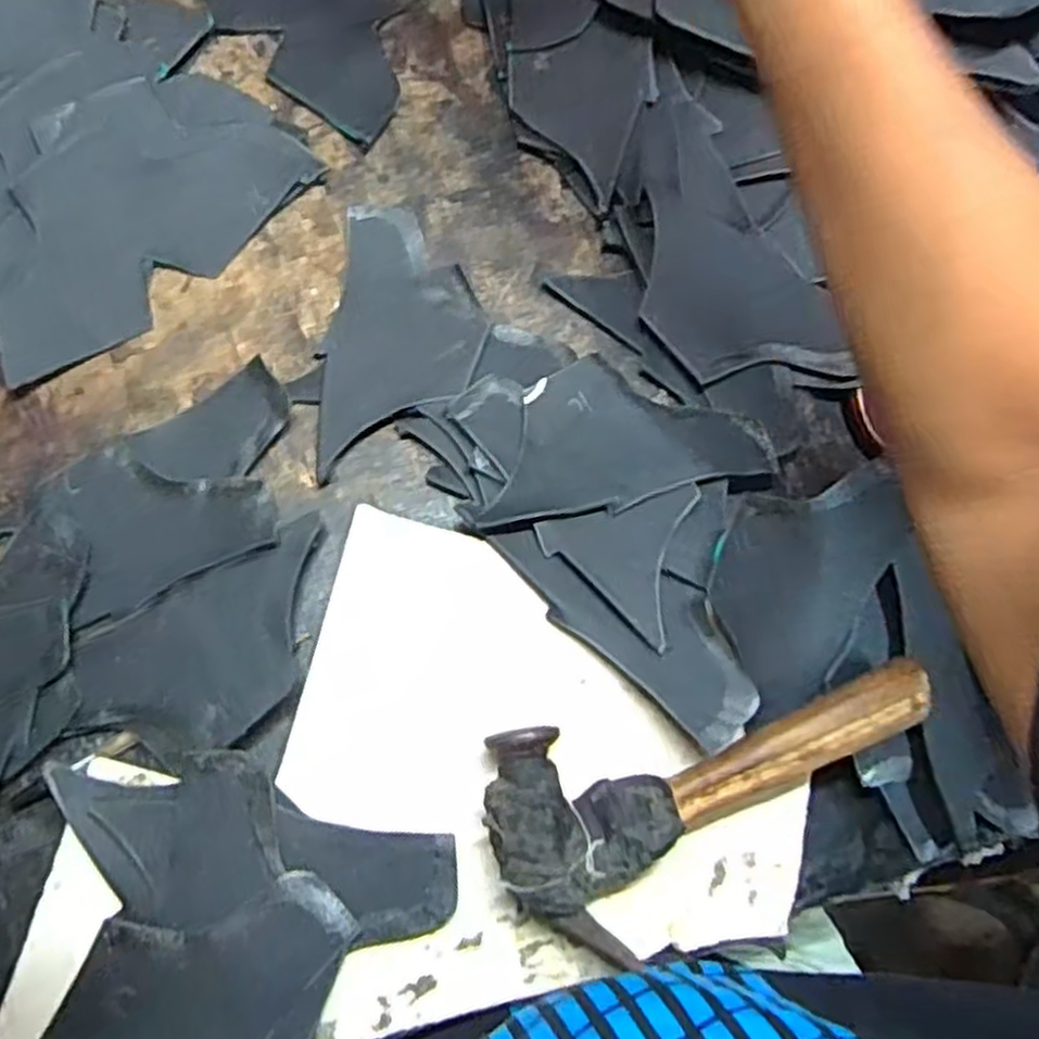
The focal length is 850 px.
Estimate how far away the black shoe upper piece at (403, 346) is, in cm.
43.4
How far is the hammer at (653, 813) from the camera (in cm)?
34.2
